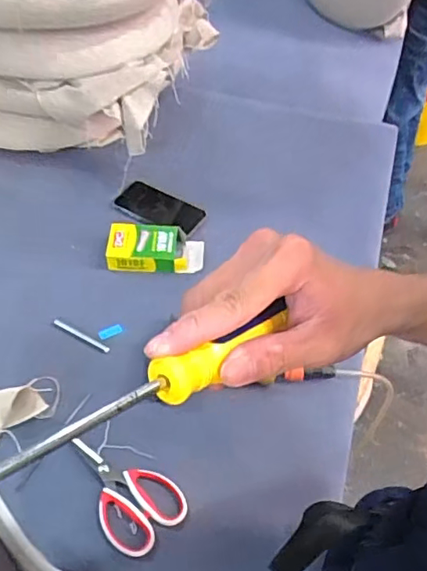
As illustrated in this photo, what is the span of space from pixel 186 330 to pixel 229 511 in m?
0.50

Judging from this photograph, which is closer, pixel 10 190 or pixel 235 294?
pixel 235 294

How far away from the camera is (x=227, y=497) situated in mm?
687

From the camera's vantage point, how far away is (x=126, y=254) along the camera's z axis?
2.986 feet

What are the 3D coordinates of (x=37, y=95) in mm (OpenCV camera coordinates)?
(-298, -314, 1005)

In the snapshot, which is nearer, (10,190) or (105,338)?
(105,338)

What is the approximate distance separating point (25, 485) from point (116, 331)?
260 mm

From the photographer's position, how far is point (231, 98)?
120.9 centimetres

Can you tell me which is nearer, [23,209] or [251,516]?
[251,516]

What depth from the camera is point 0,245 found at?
0.96m

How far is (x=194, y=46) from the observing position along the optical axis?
43.78 inches

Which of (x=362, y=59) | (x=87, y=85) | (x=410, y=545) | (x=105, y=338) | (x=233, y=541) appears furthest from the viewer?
(x=362, y=59)

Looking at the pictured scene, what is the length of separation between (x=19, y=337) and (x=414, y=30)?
118.5cm

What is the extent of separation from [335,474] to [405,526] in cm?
36.3

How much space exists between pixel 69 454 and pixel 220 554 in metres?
0.24

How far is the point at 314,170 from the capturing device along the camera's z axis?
1.13 m

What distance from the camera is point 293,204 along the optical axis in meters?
1.11

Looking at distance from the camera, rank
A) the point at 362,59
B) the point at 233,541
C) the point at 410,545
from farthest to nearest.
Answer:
the point at 362,59 → the point at 233,541 → the point at 410,545

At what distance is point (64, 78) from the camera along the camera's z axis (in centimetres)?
100.1

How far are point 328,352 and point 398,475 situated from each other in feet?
4.35

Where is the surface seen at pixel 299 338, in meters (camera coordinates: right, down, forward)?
(0.044, 0.029, 0.283)

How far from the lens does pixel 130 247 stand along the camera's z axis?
912 mm

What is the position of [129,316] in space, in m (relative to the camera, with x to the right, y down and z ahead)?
(-0.129, 0.053, 0.855)
